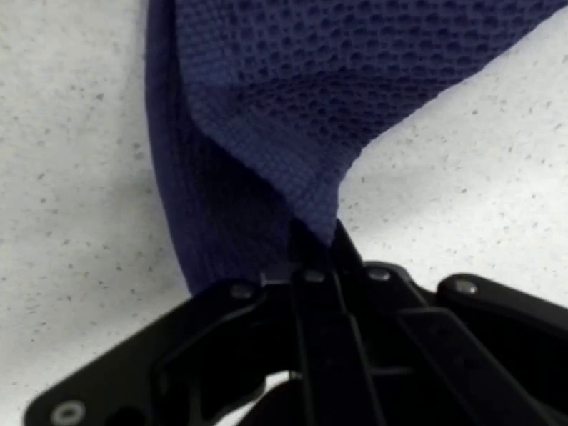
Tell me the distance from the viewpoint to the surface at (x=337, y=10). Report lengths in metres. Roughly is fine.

0.15 m

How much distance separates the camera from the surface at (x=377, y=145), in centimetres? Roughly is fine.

19 cm

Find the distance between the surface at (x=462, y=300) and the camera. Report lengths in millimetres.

122 mm

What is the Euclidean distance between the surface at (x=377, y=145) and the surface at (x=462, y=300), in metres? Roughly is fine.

0.08 m

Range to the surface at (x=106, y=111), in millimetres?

152 mm

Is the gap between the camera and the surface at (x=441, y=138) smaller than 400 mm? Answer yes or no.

yes

